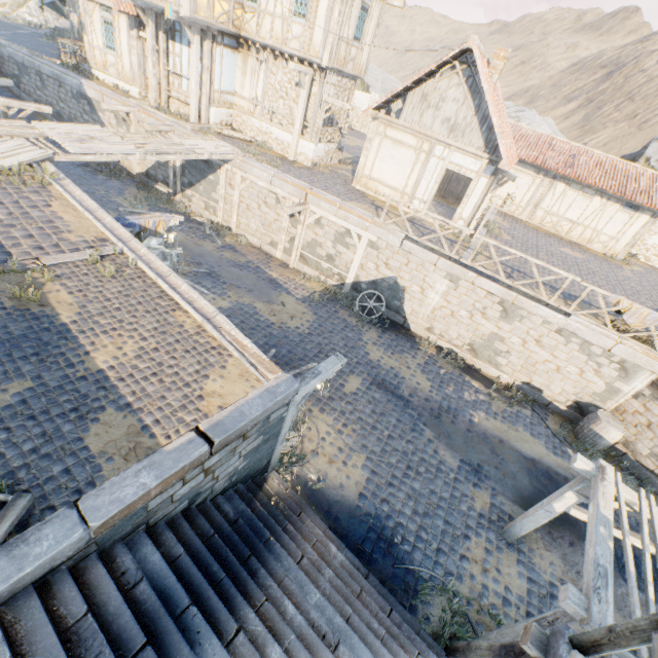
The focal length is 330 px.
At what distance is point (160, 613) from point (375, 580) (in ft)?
13.9

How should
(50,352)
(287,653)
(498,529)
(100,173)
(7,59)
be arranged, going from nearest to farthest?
(287,653)
(50,352)
(498,529)
(100,173)
(7,59)

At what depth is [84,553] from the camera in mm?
3547

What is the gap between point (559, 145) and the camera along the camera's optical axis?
20.1m

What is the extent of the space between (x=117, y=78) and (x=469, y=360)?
22.8 m

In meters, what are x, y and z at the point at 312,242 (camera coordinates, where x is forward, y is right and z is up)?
(14.10, -0.73, 3.72)

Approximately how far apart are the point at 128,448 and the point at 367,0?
1866 centimetres

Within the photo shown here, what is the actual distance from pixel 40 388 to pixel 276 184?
1163cm

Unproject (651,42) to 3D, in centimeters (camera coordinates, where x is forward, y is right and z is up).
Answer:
(5712, 5596, 4972)

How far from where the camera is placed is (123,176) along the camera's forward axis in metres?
16.9

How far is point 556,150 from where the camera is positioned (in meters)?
19.6

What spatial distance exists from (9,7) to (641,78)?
81279 mm

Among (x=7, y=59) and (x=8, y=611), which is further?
(x=7, y=59)

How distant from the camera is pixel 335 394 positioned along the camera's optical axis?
9.87 m

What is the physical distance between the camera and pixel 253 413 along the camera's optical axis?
4758mm

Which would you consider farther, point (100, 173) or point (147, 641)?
point (100, 173)

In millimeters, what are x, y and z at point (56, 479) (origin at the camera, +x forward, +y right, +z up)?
(3504, -2907, -1604)

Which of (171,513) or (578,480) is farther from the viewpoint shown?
(578,480)

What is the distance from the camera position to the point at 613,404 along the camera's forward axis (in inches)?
441

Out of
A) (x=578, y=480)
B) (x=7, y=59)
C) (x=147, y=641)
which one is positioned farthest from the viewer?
(x=7, y=59)

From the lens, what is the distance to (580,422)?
11.4 m

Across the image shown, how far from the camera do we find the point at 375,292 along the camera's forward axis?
13.6 meters

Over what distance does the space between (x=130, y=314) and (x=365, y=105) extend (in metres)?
33.6
